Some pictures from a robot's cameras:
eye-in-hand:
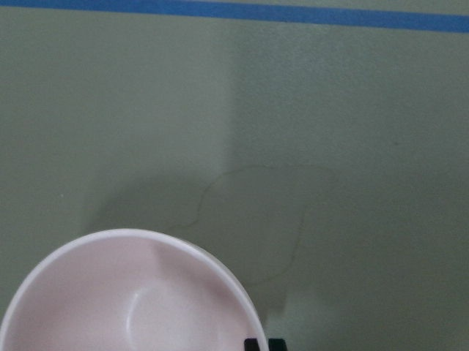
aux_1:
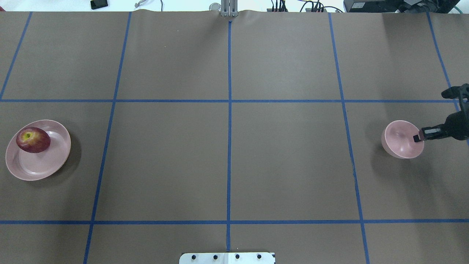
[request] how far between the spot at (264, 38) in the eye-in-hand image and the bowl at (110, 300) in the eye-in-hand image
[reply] approx. 0.177 m
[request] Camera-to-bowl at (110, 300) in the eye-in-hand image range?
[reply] approx. 0.187 m
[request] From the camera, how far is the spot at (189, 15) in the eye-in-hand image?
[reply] approx. 0.213 m
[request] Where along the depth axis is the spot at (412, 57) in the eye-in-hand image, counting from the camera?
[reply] approx. 0.192 m
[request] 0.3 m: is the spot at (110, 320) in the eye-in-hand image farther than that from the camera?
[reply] no
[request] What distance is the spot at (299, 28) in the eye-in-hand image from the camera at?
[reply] approx. 0.203 m
